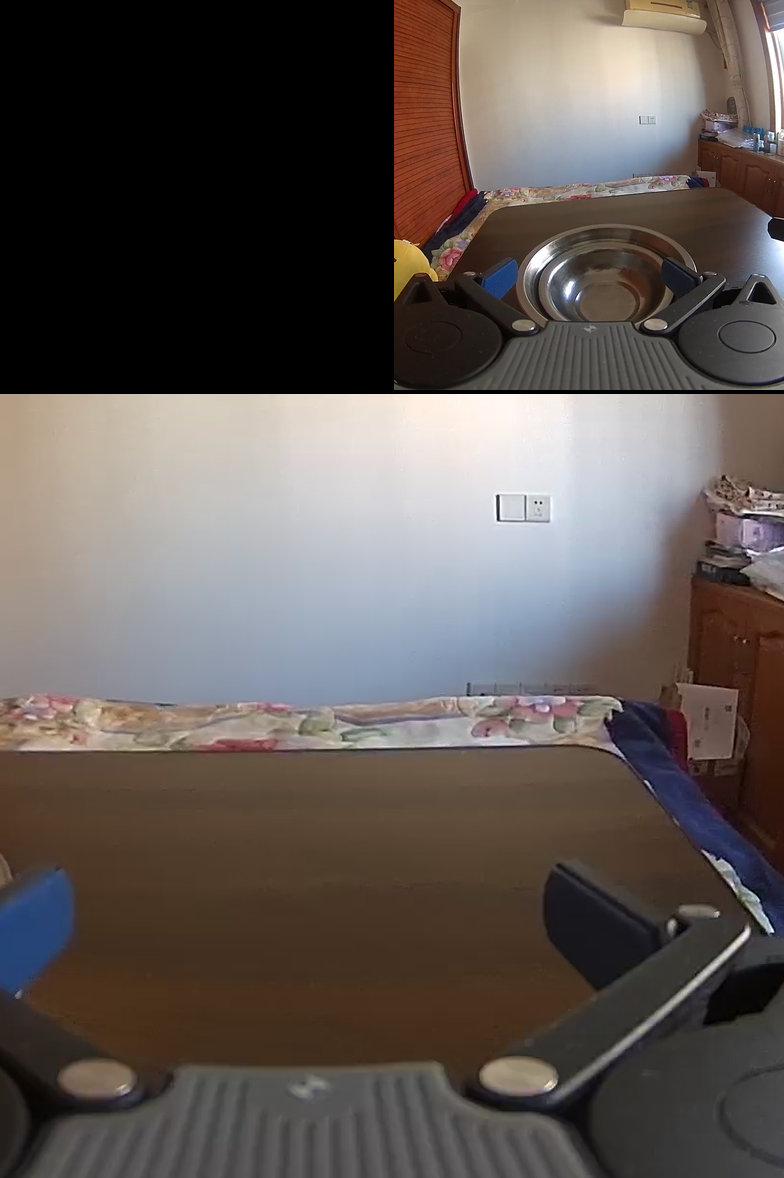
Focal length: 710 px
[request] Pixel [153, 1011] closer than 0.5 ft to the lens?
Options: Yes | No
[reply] No
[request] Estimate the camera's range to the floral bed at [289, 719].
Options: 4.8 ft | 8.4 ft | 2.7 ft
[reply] 4.8 ft
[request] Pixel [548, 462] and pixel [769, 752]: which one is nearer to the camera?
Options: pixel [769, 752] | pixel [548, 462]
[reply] pixel [769, 752]
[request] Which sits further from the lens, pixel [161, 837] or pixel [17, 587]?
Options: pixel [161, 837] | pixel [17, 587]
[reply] pixel [17, 587]
